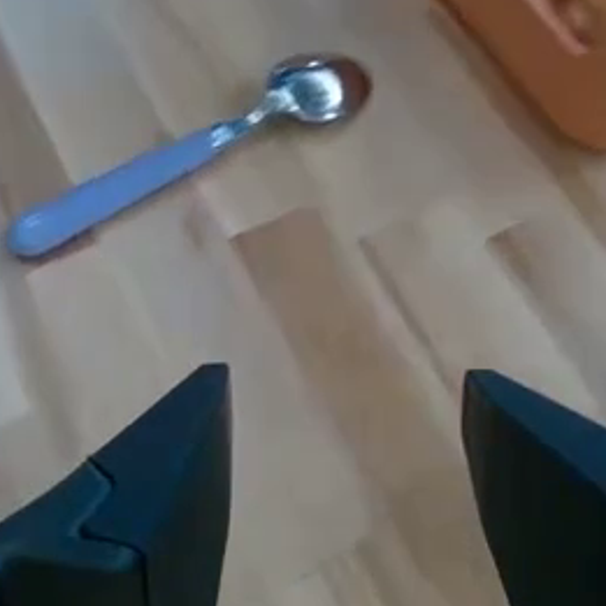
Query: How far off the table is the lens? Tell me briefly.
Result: The camera is at 25.3 cm.
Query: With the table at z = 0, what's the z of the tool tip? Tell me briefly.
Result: The tips are 14.9 cm up.
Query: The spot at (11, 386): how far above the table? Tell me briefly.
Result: It's 0.0 cm up.
